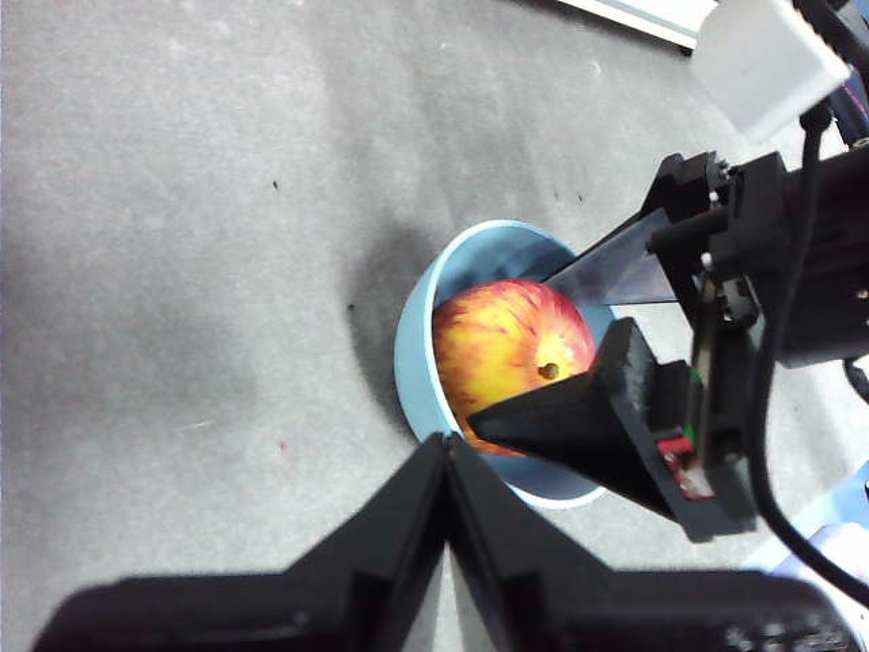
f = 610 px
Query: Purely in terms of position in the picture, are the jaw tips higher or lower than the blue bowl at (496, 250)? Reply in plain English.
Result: In the picture, the jaw tips appear lower than the blue bowl at (496, 250).
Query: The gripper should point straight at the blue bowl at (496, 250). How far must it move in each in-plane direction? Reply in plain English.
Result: 22 mm right and 7 mm up, then it's aligned.
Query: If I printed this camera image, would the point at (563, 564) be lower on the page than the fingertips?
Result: Yes.
